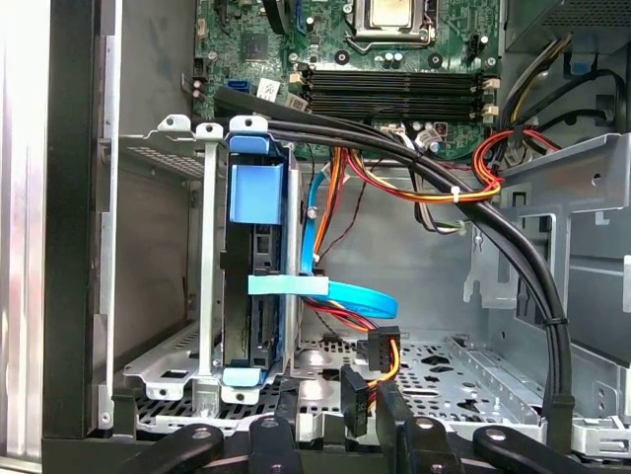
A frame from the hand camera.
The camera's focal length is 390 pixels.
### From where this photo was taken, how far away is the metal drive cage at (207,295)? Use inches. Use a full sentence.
The metal drive cage at (207,295) sits 7.1 in from the camera.

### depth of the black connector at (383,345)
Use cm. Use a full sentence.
The black connector at (383,345) sits 18.8 cm from the camera.

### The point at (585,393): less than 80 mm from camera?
nope

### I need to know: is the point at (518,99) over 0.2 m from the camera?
yep

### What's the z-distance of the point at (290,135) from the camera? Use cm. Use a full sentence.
From the lens, the point at (290,135) is about 24.3 cm away.

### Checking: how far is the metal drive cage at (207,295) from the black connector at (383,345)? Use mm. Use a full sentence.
Measured point to point, the metal drive cage at (207,295) and the black connector at (383,345) are 86 mm apart.

